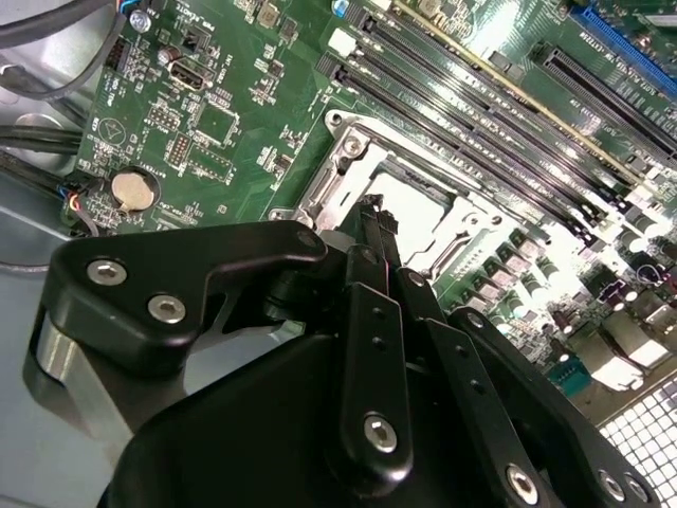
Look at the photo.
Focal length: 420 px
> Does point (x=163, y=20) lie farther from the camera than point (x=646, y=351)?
No.
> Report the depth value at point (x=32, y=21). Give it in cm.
12.1
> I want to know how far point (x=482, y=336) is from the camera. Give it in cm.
11.2
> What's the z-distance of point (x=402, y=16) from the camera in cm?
16.4
